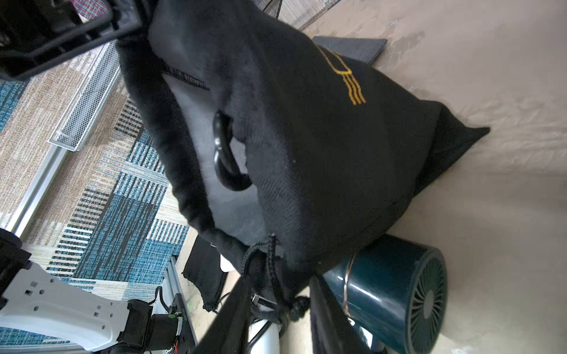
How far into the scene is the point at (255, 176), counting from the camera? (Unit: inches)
Its depth is about 3.3 in.
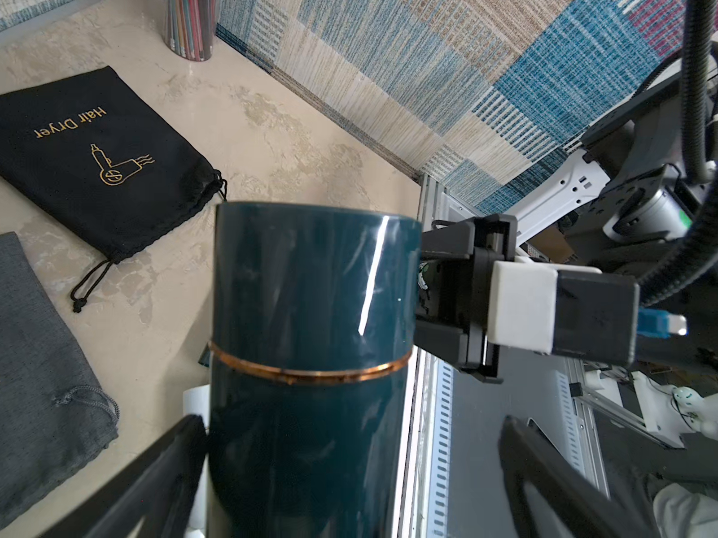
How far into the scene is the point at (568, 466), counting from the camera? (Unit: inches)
Its depth is about 3.0 in.
